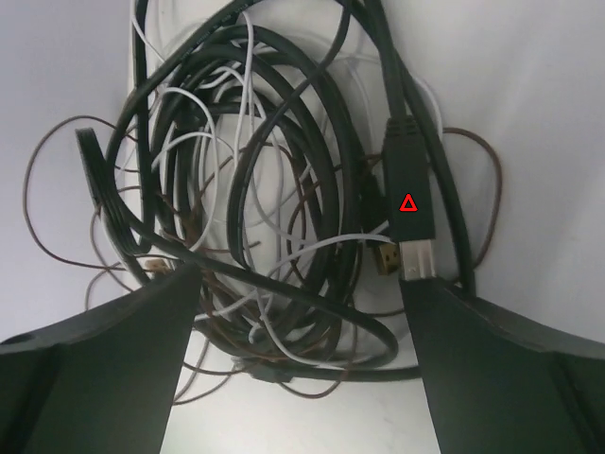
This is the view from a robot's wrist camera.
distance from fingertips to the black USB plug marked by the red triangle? Something like 51 mm.
